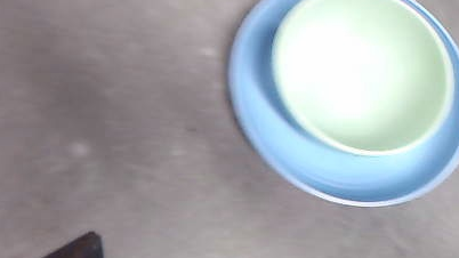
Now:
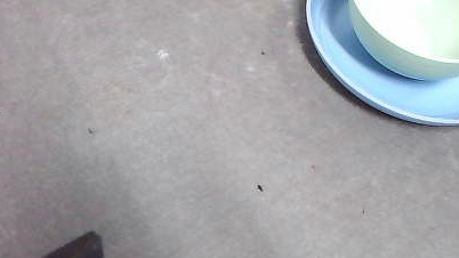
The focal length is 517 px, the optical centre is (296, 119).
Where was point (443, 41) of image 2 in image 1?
[381, 87]
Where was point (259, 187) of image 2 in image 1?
out of view
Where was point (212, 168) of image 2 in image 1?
out of view
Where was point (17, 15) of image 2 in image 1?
out of view
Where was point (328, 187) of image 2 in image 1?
out of view
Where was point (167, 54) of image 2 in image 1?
[85, 149]
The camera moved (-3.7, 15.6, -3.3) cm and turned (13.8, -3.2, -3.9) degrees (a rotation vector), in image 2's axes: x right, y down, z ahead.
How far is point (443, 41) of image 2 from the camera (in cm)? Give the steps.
In image 1: (381, 87)
Lens distortion: small
Without the rotation = (381, 87) rotated by (-13.8, 3.2, 3.9) degrees = (410, 220)
Shift in y = 220 - 41 = 179 px
Pixels from centre = 220 - 119 = 101 px
Depth = (focal length * move down - pixels from centre * move ahead) / shift = (517 * 15.6 - 101 * (-3.3)) / 179 = (8065.2 - (-333.3)) / 179 = 8398.5 / 179 = 46.9 cm
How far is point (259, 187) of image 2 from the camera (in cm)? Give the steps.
In image 1: out of view, so can't triangulate
Depth: about 36.1 cm
